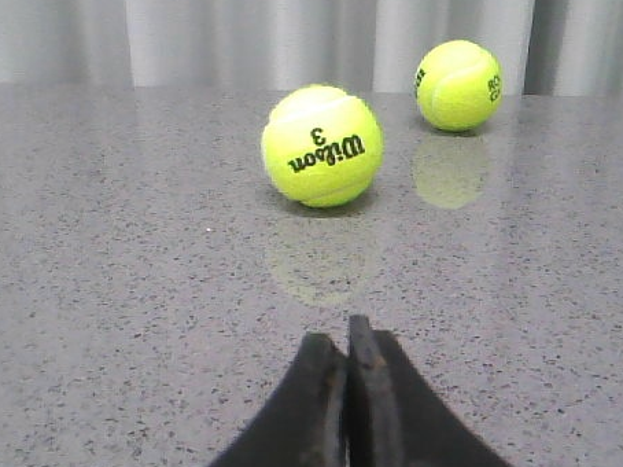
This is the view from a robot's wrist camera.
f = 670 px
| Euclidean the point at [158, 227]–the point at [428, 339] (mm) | 167 |
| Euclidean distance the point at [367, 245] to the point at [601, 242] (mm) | 121 |
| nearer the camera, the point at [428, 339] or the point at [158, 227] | point at [428, 339] |
